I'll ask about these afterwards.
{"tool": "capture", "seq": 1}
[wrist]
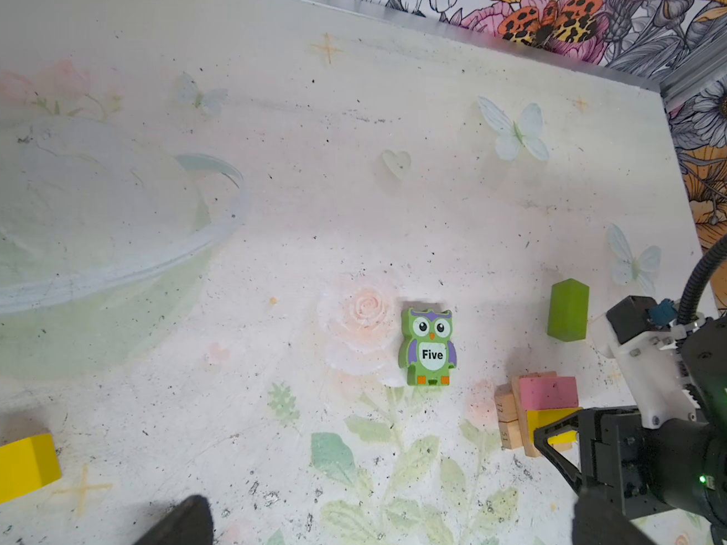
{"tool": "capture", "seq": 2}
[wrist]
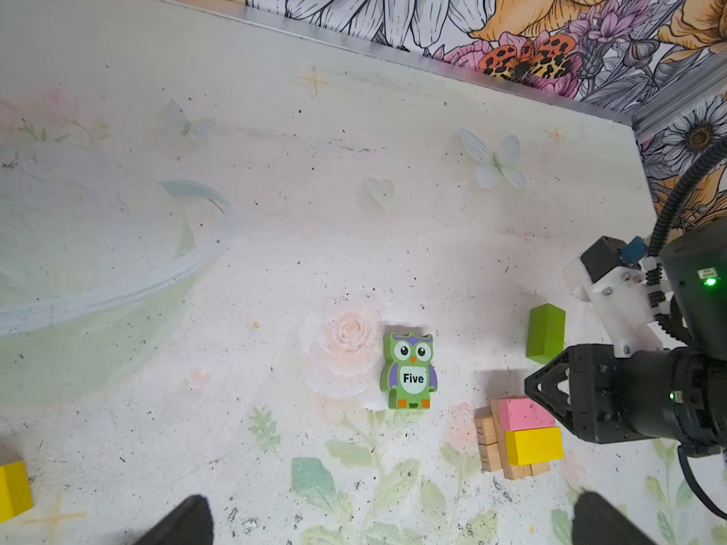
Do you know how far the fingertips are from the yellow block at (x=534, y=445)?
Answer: Approximately 12.5 inches.
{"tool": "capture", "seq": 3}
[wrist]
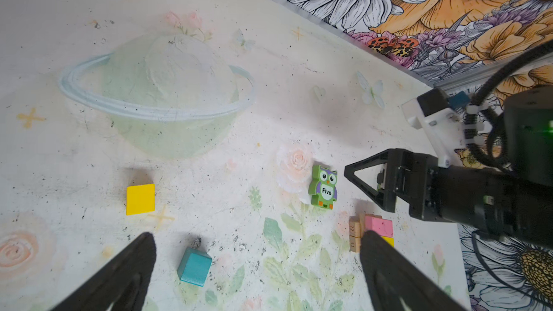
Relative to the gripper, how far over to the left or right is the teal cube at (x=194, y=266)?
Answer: 3.1 inches to the left.
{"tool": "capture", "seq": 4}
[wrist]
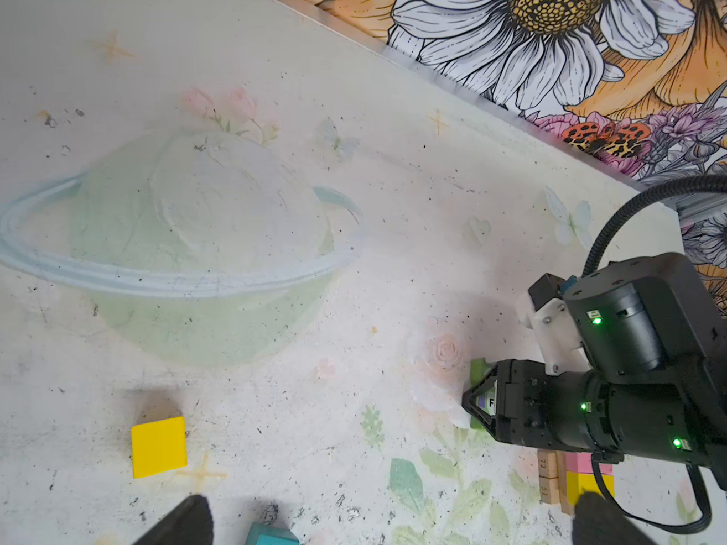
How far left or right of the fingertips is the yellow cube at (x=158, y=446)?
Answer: 5.9 inches to the left.
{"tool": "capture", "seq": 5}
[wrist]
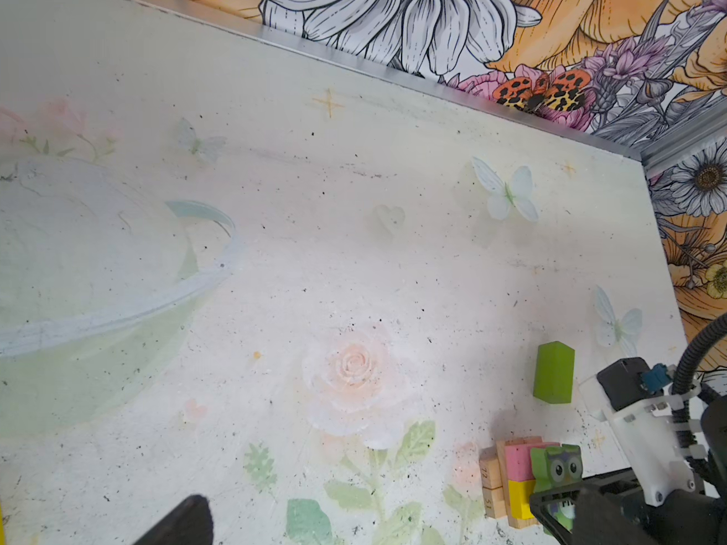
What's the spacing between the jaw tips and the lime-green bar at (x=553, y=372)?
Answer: Approximately 14.8 inches.
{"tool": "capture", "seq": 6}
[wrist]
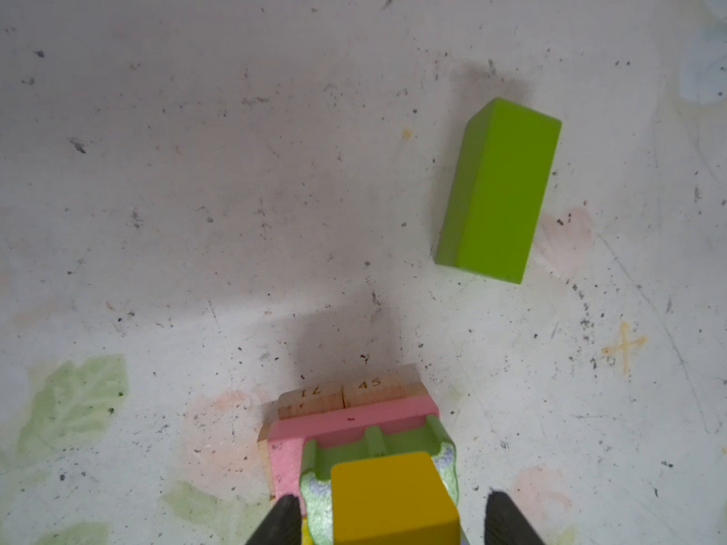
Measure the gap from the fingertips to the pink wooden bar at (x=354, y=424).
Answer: Approximately 1.6 inches.
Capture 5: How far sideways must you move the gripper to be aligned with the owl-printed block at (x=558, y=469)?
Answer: 6.0 inches to the right.
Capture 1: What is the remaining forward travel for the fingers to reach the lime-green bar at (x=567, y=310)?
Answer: Approximately 12.2 inches.
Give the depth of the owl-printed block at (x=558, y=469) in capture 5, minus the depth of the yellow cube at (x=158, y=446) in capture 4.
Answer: 4.1 inches.
